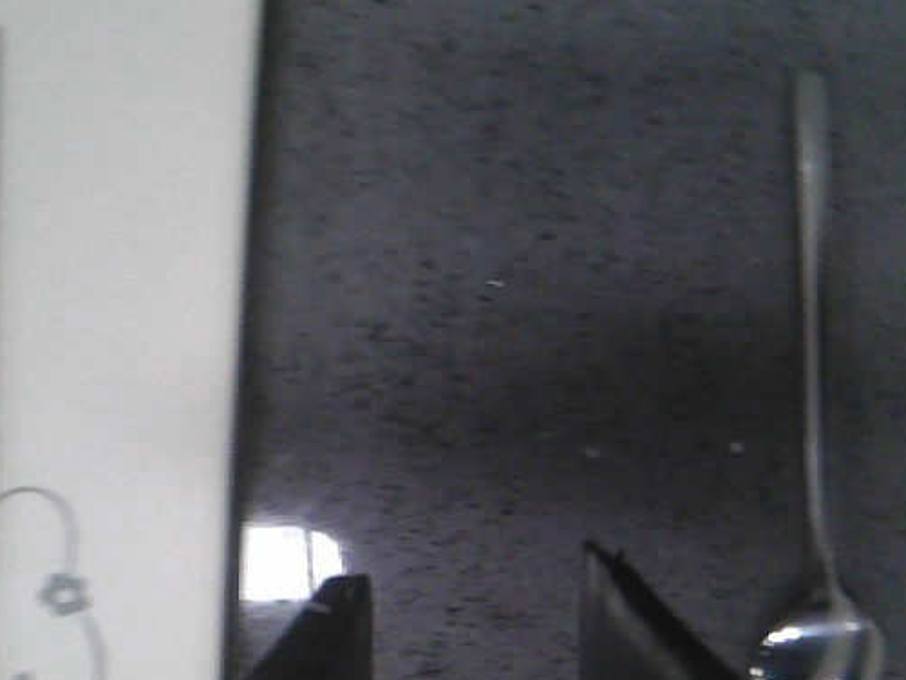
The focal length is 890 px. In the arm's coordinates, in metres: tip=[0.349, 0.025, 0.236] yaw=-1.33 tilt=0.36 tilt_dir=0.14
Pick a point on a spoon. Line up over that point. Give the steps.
Spoon: pixel (818, 666)
Going straight down, the gripper lands at: (467, 513)
Offset right in the image ≈ 0.095 m
Offset up in the image ≈ -0.045 m
Image right, in the arm's axes = (cos(yaw), sin(yaw)) = (cos(-1.33), sin(-1.33)) = (0.238, -0.971)
Image up, in the arm's axes = (-sin(yaw), cos(yaw)) = (0.971, 0.238)
Move = offset right × image right + offset up × image up = 0.095 × (0.238, -0.971) + (-0.045) × (0.971, 0.238) = (-0.021, -0.103) m
Goal = tip + move = (0.349, 0.025) + (-0.021, -0.103) = (0.328, -0.078) m
Distance to move = √((-0.021)² + (-0.103)²) = 0.105 m
Already lined up (within 0.02 m)? 0.105 ≥ 0.02, so no
